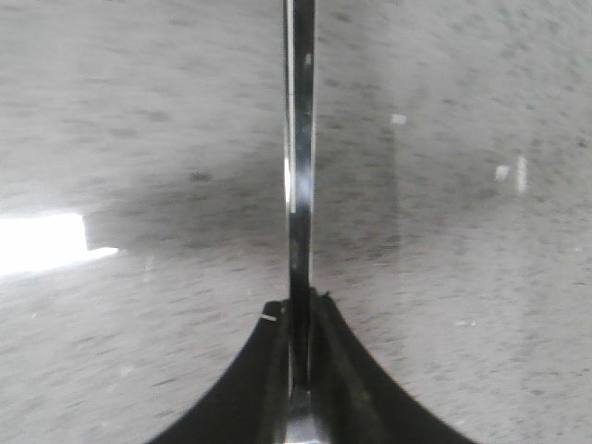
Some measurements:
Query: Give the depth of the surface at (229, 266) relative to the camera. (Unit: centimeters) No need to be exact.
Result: Somewhere near 16 cm.
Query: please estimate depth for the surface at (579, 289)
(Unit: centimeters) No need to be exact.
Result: Around 20 cm.
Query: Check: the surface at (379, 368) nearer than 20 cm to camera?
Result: Yes
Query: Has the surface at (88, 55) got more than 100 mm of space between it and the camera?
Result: Yes
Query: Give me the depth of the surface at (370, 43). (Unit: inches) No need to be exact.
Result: Around 6 in.
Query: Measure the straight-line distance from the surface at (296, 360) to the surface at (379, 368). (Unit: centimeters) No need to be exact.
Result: 5 cm
